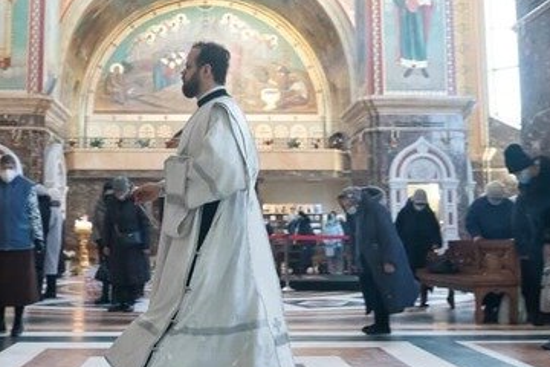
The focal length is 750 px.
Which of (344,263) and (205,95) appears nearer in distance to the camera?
(205,95)

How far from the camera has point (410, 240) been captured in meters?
7.98

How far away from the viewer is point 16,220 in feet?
17.6

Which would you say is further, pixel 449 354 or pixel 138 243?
pixel 138 243

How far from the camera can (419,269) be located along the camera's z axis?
7.94m

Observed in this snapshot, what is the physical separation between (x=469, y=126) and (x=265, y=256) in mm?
16110

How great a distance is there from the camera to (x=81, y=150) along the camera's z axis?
61.0 feet

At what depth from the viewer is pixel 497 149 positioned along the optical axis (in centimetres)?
1806

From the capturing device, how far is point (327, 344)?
17.2 feet

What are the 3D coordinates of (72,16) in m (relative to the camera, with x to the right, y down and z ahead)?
(-4.87, -4.02, 17.52)

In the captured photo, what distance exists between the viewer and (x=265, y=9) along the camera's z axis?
66.8 feet

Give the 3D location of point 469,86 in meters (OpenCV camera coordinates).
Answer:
(4.76, -2.40, 18.78)

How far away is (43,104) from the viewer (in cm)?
1248

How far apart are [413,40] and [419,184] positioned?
2740 mm

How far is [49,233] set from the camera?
8627 mm

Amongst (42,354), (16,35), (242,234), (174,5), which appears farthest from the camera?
(174,5)

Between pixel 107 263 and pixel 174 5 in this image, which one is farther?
pixel 174 5

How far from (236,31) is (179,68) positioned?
1863 mm

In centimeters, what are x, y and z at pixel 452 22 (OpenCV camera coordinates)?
(338, -309, 1451)

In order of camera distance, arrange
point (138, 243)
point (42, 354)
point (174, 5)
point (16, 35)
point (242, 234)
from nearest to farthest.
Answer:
point (242, 234) < point (42, 354) < point (138, 243) < point (16, 35) < point (174, 5)

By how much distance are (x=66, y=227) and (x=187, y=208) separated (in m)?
15.6

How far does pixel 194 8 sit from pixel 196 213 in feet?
60.0

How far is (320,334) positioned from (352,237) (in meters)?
5.39
